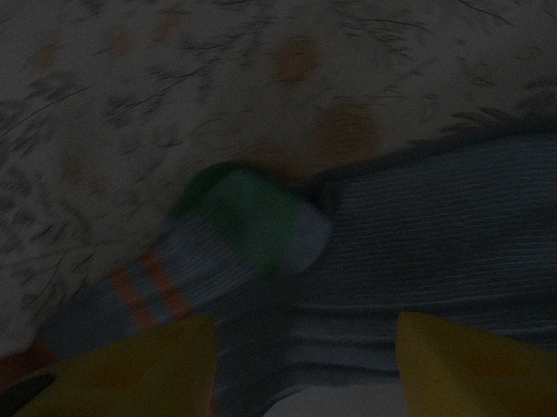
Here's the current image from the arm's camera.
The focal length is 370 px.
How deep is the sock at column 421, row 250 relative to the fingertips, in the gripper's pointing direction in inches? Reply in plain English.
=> To be level with the sock at column 421, row 250, the gripper must still advance 1.7 inches.
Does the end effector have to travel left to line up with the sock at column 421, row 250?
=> No
